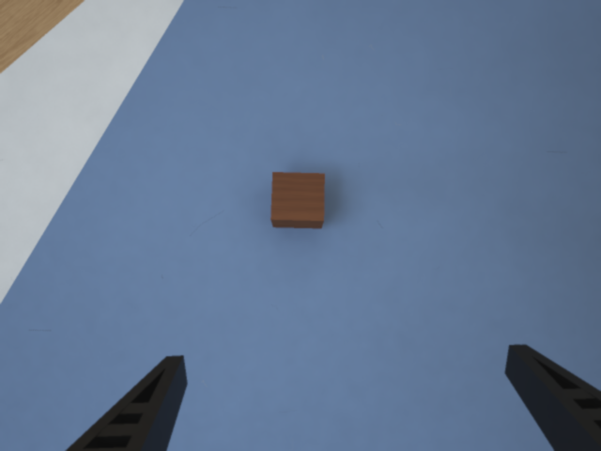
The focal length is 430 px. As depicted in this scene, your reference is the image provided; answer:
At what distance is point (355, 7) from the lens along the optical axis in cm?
26.2

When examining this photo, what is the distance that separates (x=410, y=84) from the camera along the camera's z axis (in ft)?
0.83

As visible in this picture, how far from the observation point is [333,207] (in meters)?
0.24

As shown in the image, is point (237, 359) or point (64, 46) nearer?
point (237, 359)

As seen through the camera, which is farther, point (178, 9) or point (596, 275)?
point (178, 9)

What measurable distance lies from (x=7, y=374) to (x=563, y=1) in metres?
0.38

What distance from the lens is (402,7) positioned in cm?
26.2

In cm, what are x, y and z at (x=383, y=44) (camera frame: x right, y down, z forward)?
(5.0, -10.9, 25.7)

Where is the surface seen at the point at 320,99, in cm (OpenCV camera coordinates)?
(1.2, -7.4, 25.1)

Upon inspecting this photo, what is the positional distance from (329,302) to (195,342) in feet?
0.24

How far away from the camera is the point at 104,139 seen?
9.65 inches

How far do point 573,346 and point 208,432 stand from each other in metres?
0.20

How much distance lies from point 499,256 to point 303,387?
0.13m

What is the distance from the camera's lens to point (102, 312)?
22.7 centimetres

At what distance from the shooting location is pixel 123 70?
255 millimetres

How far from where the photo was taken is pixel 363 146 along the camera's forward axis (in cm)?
24.5

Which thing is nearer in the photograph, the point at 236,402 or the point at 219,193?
the point at 236,402
